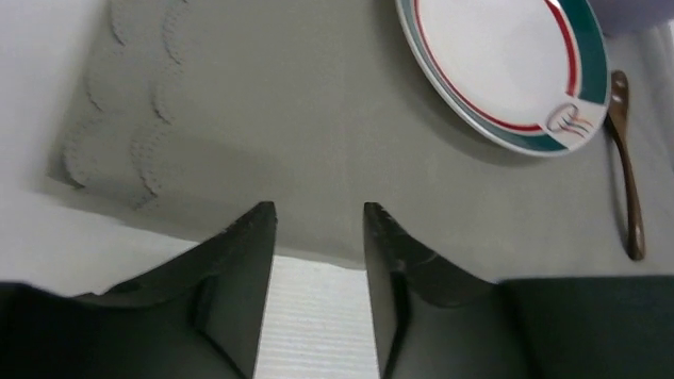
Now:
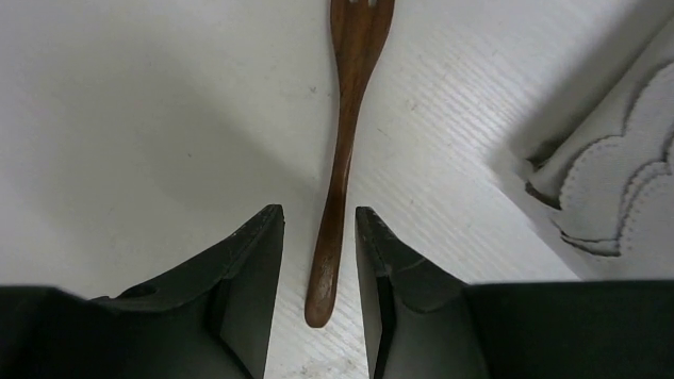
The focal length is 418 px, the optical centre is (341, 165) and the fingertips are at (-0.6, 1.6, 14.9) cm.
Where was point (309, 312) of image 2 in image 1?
out of view
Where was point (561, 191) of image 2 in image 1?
[68, 171]
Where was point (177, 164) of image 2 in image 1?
out of view
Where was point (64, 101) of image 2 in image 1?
out of view
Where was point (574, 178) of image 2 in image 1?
[75, 157]
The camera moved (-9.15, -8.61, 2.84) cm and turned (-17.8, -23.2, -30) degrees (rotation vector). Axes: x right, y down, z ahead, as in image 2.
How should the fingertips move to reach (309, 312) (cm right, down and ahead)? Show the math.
Same point in image 1: out of view, so can't triangulate
Estimated depth ≈ 17.2 cm
Right of the camera = (x − centre x) × depth ÷ focal length = (309 − 341) × 17.2 ÷ 418 = -1.3 cm
Down from the camera = (y − centre y) × depth ÷ focal length = (312 − 165) × 17.2 ÷ 418 = 6.0 cm
Offset = (right, down, depth) − fingertips = (-1.3, 6.0, 17.2) − (-0.6, 1.6, 14.9) = (-0.7, 4.4, 2.3) cm
Would the fingertips close on that exact spot? no
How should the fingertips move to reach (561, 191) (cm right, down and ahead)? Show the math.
Same point in image 1: (68, 171)
Lens distortion: small
Corrected for the turn = (68, 171) rotated by (17.8, 23.2, 30) degrees = (312, -39)
Shift in x = 312 − 561 = -249 px
Pixels from centre = 312 − 341 = -29 px
Depth = (focal length × move right − pixels from centre × move ahead) ÷ shift = (418 × (-9.15) − (-29) × 2.84) ÷ (-249) = (-3824.7 − (-82.36)) ÷ (-249) = -3742.34 ÷ (-249) = 15.0 cm
Right of the camera = (x − centre x) × depth ÷ focal length = (561 − 341) × 15.0 ÷ 418 = 7.9 cm
Down from the camera = (y − centre y) × depth ÷ focal length = (191 − 165) × 15.0 ÷ 418 = 0.9 cm
Offset = (right, down, depth) − fingertips = (7.9, 0.9, 15.0) − (-0.6, 1.6, 14.9) = (8.5, -0.7, 0.1) cm
Would the fingertips close on that exact spot? no
